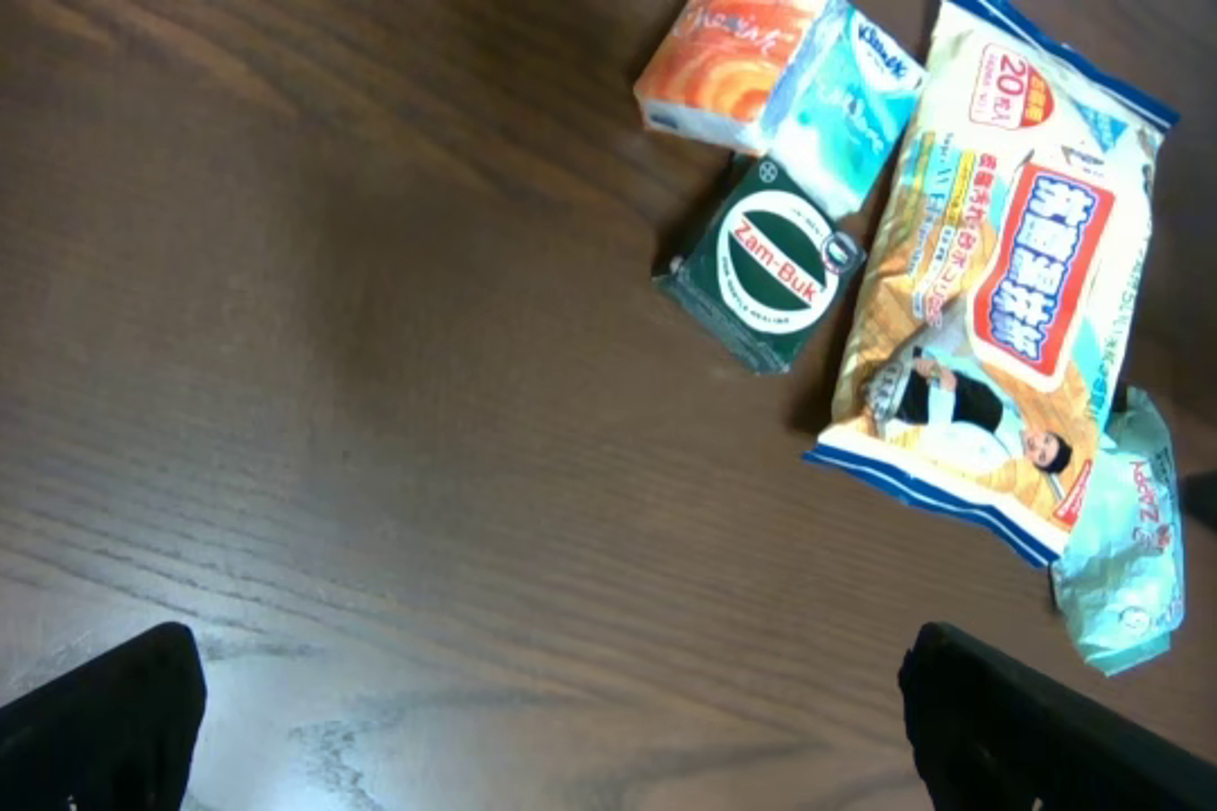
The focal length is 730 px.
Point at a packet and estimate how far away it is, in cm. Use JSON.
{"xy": [1004, 273], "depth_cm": 30.0}
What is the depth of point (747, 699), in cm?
31.2
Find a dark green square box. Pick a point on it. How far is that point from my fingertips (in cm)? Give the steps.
Where the fingertips would meet: at (538, 666), depth: about 9.5 cm
Dark green square box: at (762, 271), depth: about 28.5 cm
Forward = object depth - fingertip depth = 28.5 - 9.5 = 19.0 cm
Right of the fingertips: about 8.5 cm
Down from the fingertips: about -8.7 cm
Total distance = sqrt(forward^2 + right^2 + down^2) = sqrt(19.0^2 + 8.5^2 + (-8.7)^2) = 22.6 cm
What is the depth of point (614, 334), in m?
0.294
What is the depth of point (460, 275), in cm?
27.7
